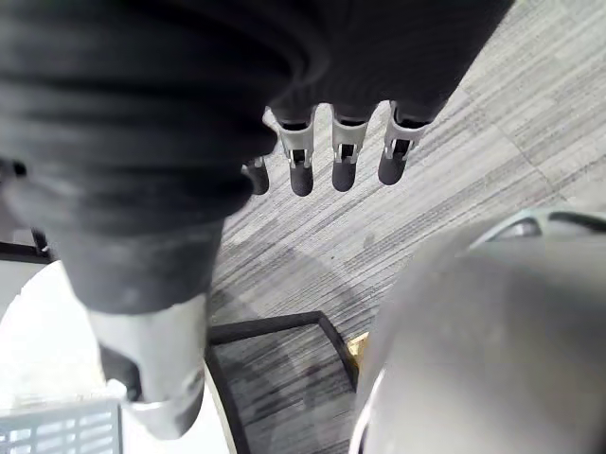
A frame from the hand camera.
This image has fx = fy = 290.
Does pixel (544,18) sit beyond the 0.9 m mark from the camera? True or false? false
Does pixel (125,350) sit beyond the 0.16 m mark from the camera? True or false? false
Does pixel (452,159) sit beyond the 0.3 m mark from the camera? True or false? true
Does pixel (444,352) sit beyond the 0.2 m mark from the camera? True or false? false
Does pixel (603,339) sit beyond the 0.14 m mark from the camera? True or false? false
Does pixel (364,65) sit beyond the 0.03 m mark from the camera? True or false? true
